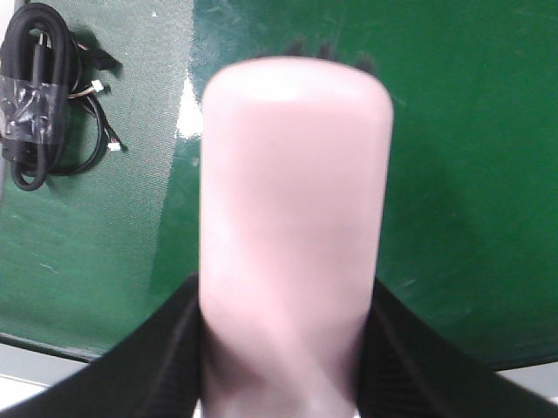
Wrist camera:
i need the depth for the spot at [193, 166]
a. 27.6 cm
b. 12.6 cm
a

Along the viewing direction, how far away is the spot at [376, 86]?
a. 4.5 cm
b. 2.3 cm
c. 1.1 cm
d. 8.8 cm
d

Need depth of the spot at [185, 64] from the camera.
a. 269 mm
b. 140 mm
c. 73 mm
a

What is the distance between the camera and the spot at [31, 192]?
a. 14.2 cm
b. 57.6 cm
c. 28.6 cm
c

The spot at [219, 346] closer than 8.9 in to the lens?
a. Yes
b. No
a

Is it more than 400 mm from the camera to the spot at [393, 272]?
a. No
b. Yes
a

